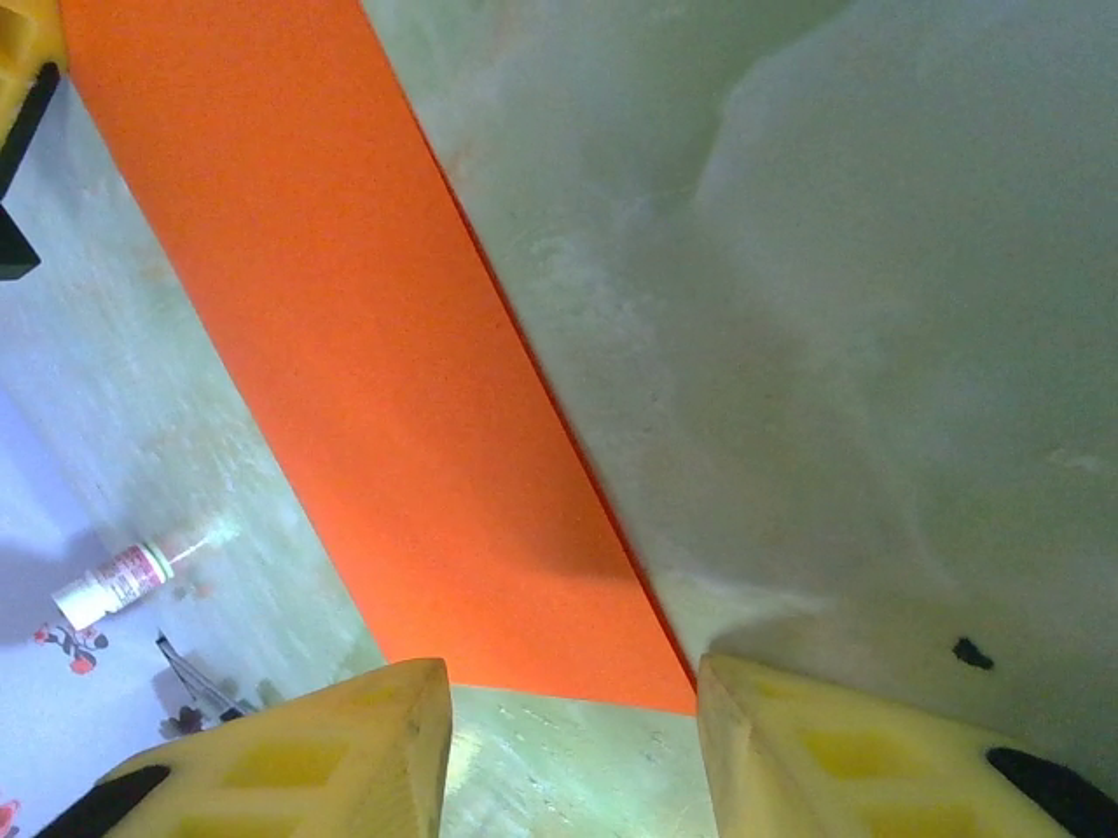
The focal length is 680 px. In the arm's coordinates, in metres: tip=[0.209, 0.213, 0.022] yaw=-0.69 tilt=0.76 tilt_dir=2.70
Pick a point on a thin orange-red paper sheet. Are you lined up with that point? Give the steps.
Thin orange-red paper sheet: pixel (254, 117)
Going straight down, the gripper lands at: (631, 631)
Error right in the picture ~ -0.072 m
Error up in the picture ~ 0.064 m
Picture right, in the arm's axes = (cos(yaw), sin(yaw)) = (cos(-0.69), sin(-0.69)) = (0.771, -0.637)
Picture up, in the arm's axes = (-sin(yaw), cos(yaw)) = (0.637, 0.771)
Move = error right * picture right + error up * picture up = -0.072 * (0.771, -0.637) + 0.064 * (0.637, 0.771) = (-0.015, 0.095) m
New position = tip + move = (0.209, 0.213) + (-0.015, 0.095) = (0.194, 0.308) m
Distance to move = sqrt((-0.015)**2 + 0.095**2) = 0.096 m
Lined up (within 0.02 m)? 0.096 >= 0.02, so no
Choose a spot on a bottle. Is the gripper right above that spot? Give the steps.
Bottle: pixel (107, 589)
Going straight down, the gripper lands at: (631, 631)
Error right in the picture ~ -0.336 m
Error up in the picture ~ -0.207 m (as if seen from straight overhead; perspective puts the point's pixel above the landing spot)
Picture right, in the arm's axes = (cos(yaw), sin(yaw)) = (cos(-0.69), sin(-0.69)) = (0.771, -0.637)
Picture up, in the arm's axes = (-sin(yaw), cos(yaw)) = (0.637, 0.771)
Move = error right * picture right + error up * picture up = -0.336 * (0.771, -0.637) + (-0.207) * (0.637, 0.771) = (-0.391, 0.054) m
New position = tip + move = (0.209, 0.213) + (-0.391, 0.054) = (-0.182, 0.267) m
Distance to move = sqrt((-0.391)**2 + 0.054**2) = 0.395 m
Lined up (within 0.02 m)? 0.395 >= 0.02, so no
